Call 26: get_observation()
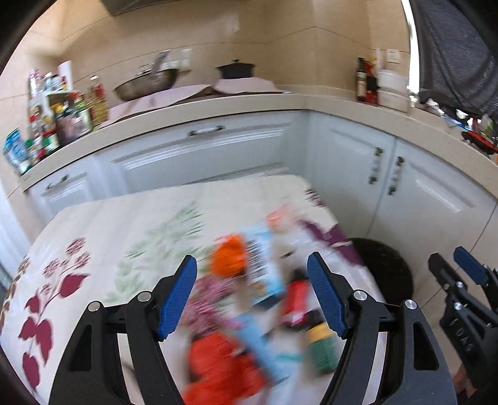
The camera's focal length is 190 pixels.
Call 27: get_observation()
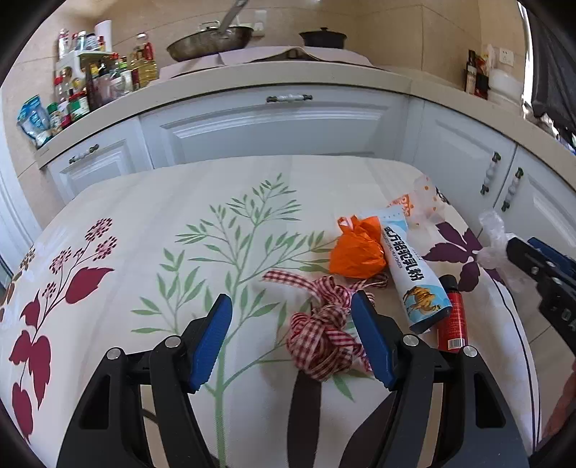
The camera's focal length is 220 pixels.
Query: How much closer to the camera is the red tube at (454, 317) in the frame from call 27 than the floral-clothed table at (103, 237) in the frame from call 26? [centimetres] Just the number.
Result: 17.3
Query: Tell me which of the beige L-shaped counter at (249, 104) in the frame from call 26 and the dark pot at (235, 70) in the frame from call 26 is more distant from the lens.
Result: dark pot
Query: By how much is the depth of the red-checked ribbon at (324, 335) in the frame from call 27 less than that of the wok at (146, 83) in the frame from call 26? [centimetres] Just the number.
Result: 42.5
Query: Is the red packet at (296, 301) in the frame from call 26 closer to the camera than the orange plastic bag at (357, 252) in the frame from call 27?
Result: No.
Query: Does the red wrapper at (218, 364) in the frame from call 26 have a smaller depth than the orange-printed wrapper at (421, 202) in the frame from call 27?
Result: Yes.
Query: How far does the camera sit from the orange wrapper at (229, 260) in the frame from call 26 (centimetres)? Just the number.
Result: 20.6
